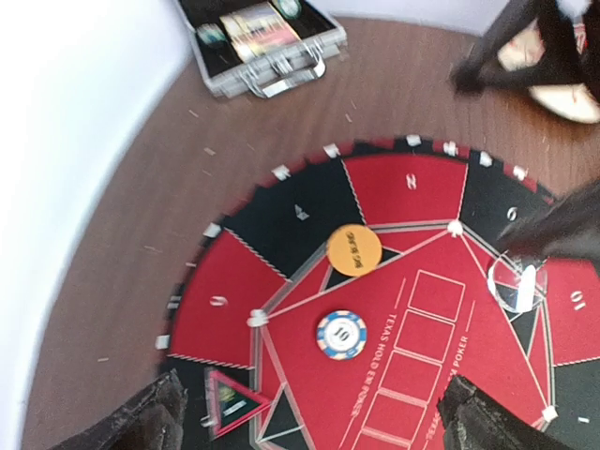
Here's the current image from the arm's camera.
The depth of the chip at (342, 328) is 25 centimetres.
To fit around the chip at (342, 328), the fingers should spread 4 centimetres.
